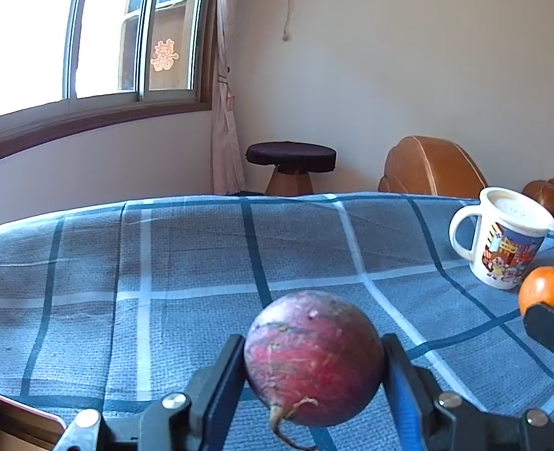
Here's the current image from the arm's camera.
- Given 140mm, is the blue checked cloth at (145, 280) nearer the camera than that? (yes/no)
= no
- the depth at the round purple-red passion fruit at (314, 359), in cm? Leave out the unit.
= 8.6
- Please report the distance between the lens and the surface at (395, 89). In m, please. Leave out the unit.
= 2.062
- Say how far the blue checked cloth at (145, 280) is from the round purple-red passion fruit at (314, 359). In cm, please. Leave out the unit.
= 22.1
